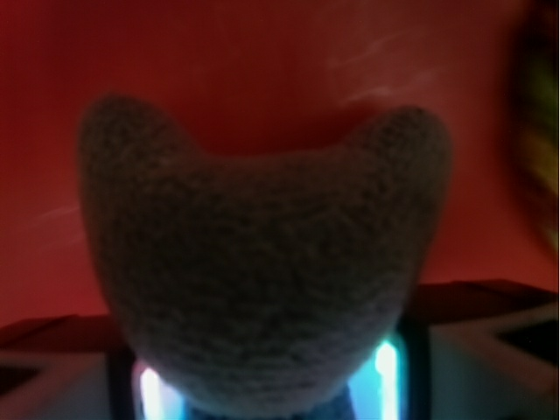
In this image, is the spot at <241, 63> over 1.7 inches away from the camera? -> yep
What is the direct line distance between the spot at <110, 33> and the spot at <241, 63>? -> about 1.4 inches
Is distance camera to the spot at <110, 33> smaller than 1.7 inches? -> nope
What's the z-distance of the spot at <284, 84> from the camera? -> about 2.9 inches
depth from camera for the spot at <143, 73> -> about 3.0 inches
Depth estimate for the spot at <152, 72>, please. -> about 2.9 inches
